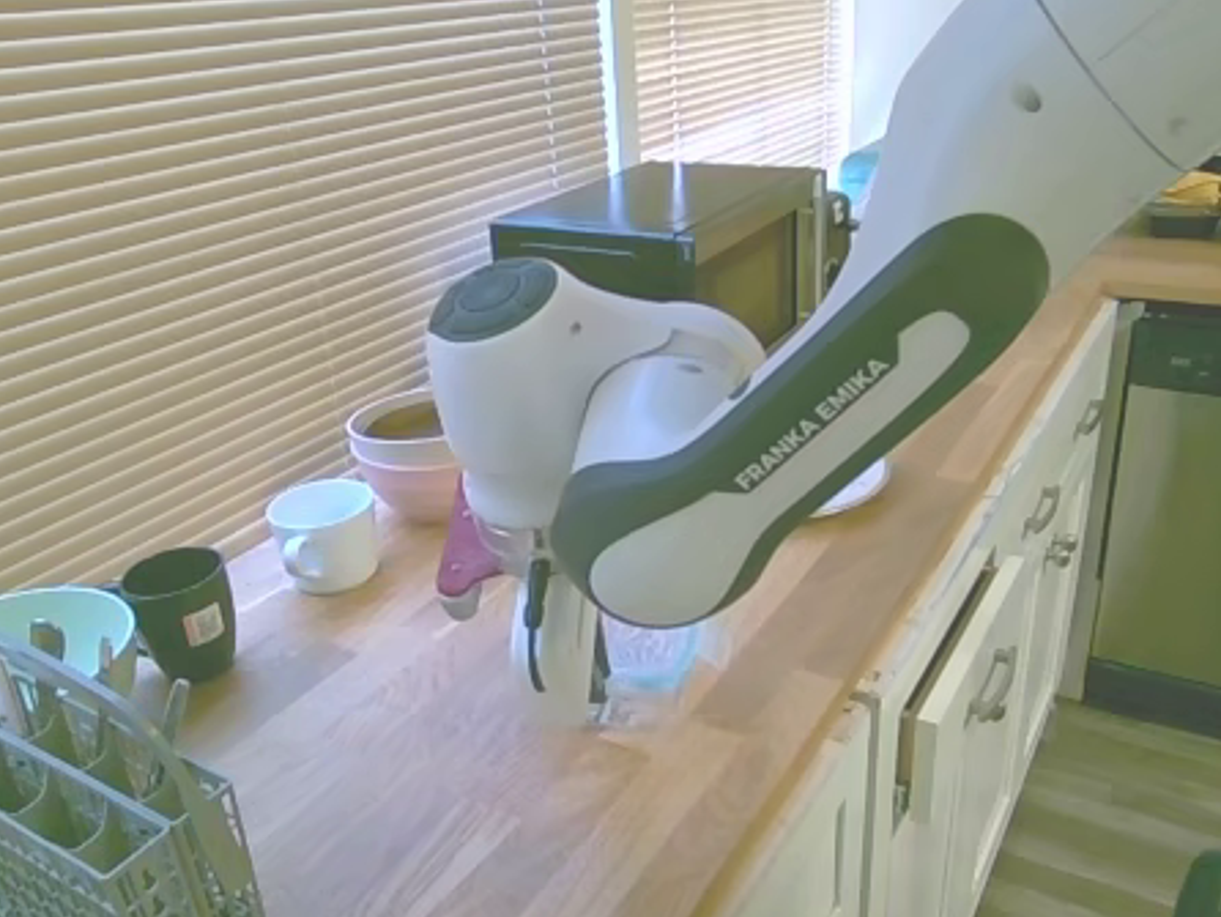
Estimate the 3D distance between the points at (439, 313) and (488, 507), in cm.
11.5
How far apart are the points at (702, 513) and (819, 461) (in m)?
0.056
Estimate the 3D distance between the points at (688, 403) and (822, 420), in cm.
9.2
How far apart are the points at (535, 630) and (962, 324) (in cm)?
29.2
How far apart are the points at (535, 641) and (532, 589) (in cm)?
3.1
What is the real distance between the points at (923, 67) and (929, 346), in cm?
11.2
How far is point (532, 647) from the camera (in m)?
0.590
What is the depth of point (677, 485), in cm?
46.2
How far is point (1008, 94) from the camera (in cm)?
38.9
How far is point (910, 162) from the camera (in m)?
0.411
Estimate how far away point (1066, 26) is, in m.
0.386
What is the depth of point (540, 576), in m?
0.615
